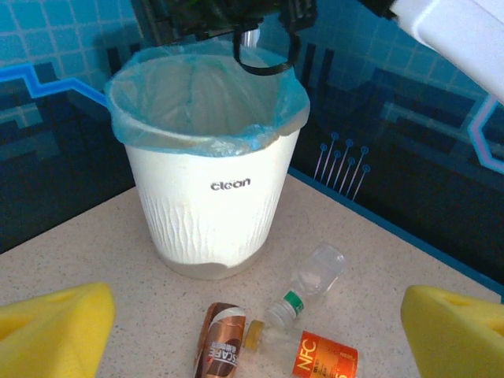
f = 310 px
Depth-wise, along the approach, the red label lies in front of the fingers by 185 millimeters.
The up/down offset of the red label from the tool axis, in the end effector's frame, is 300 millimeters down.
Relative to the end effector, the red label falls on the right.
